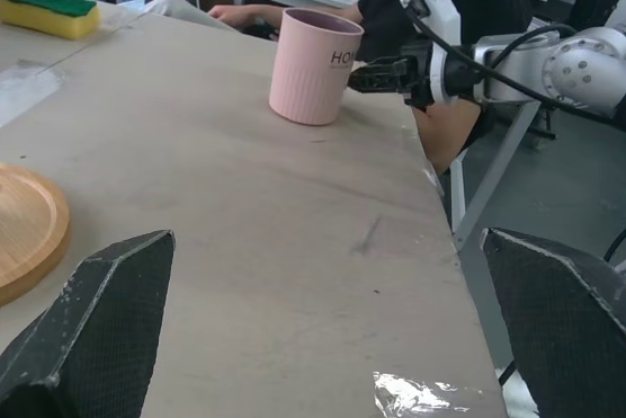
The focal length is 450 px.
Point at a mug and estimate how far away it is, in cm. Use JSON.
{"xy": [314, 68], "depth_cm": 39.8}
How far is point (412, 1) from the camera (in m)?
0.393
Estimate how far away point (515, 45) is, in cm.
36.8
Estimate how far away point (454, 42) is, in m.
0.397
